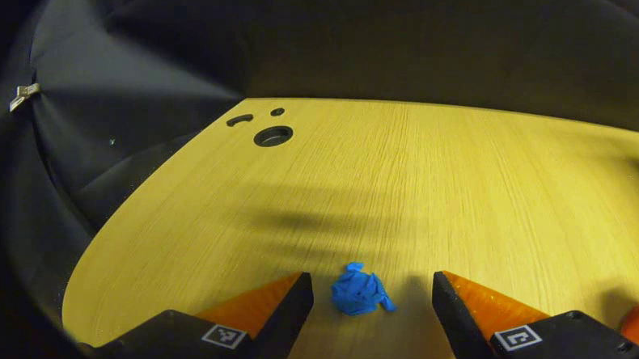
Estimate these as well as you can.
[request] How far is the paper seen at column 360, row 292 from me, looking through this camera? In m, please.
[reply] It's roughly 0.152 meters from the lens.
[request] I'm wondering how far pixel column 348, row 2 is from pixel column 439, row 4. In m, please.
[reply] Looks like 0.107 meters.
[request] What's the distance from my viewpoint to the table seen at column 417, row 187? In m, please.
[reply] 0.225 meters.
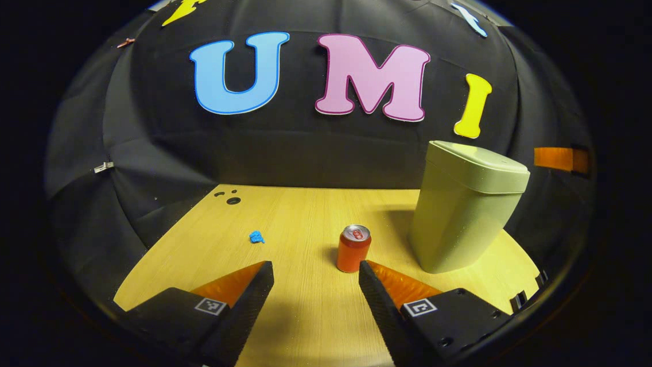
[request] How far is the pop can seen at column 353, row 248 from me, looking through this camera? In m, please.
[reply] It's roughly 0.318 meters from the lens.
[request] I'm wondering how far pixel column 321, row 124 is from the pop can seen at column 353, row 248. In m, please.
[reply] Looks like 0.416 meters.
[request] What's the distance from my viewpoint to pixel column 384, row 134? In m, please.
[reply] 0.558 meters.
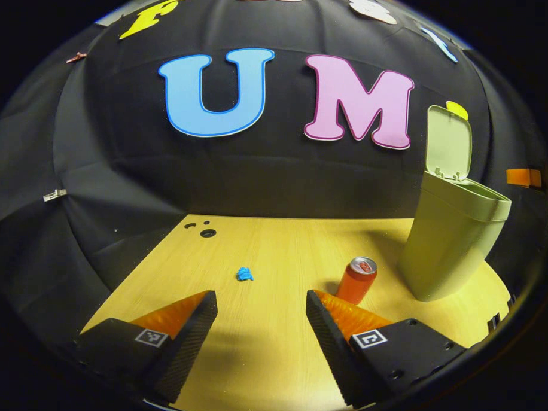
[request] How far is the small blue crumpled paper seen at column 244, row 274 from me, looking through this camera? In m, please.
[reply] It's roughly 0.399 meters from the lens.
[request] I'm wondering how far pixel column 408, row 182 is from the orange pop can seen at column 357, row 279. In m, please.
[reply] Looks like 0.489 meters.
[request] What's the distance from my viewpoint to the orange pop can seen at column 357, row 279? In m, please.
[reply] 0.292 meters.
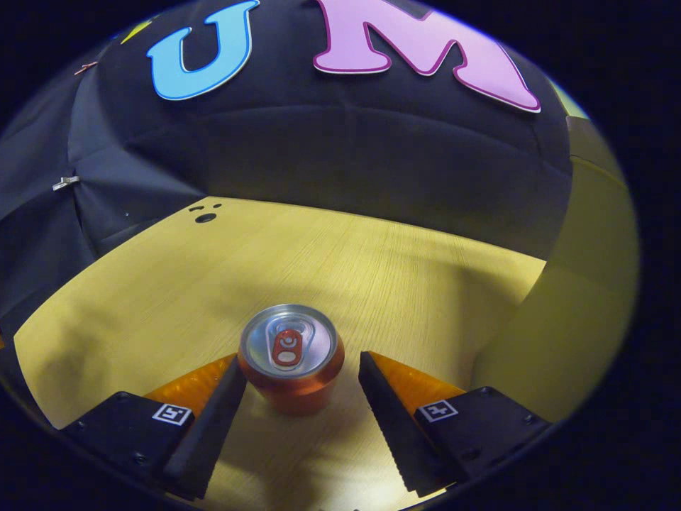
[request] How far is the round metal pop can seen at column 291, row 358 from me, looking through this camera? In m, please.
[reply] It's roughly 0.100 meters from the lens.
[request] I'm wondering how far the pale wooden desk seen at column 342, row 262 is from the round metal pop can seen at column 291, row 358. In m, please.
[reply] Looks like 0.247 meters.
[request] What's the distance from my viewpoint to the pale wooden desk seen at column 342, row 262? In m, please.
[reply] 0.341 meters.
